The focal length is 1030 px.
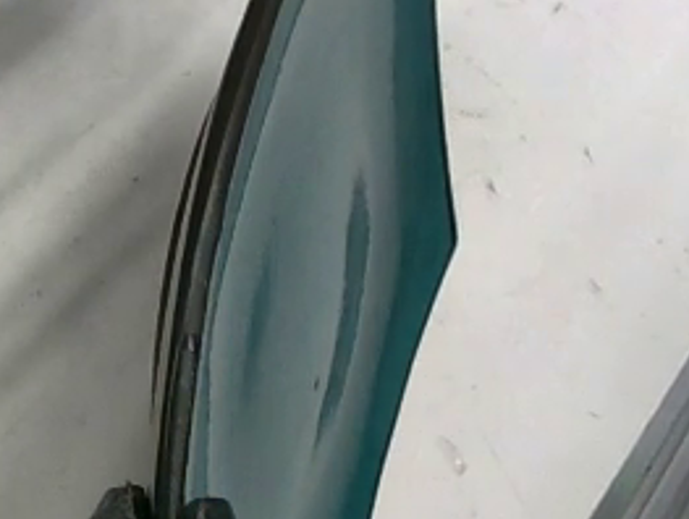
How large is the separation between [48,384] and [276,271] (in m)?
0.13

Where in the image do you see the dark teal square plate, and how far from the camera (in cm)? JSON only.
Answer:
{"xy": [318, 263], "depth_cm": 17.7}

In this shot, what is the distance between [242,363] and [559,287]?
0.24 metres

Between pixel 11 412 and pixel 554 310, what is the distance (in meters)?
0.20

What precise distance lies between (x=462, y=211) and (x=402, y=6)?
0.17 meters

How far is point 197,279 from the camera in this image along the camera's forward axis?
133mm

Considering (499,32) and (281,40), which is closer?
(281,40)

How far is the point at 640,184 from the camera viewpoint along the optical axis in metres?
0.41

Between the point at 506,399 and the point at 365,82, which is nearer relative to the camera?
the point at 365,82

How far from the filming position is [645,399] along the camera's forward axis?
1.283 feet

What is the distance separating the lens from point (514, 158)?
37.9 centimetres

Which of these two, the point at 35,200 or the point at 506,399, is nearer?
the point at 35,200

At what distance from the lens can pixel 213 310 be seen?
0.13 meters

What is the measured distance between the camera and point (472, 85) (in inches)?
14.80

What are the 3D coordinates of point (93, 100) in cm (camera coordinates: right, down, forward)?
(-7.1, -4.4, 29.0)

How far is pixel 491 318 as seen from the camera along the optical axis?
1.167ft

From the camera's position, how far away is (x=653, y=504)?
1.252 ft

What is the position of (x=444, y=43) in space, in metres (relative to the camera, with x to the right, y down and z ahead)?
(0.033, -0.072, 0.372)
